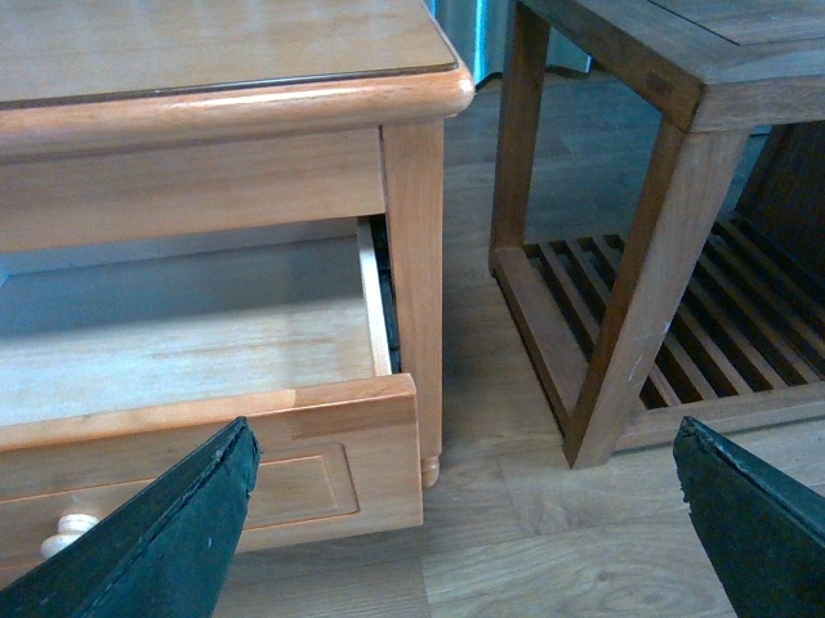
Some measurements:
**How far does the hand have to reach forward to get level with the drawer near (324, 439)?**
Roughly 0.110 metres.

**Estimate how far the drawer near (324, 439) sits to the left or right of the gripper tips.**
Estimate: 0.052 metres to the left.

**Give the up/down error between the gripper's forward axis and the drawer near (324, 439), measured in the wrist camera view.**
Just 0.108 metres down.

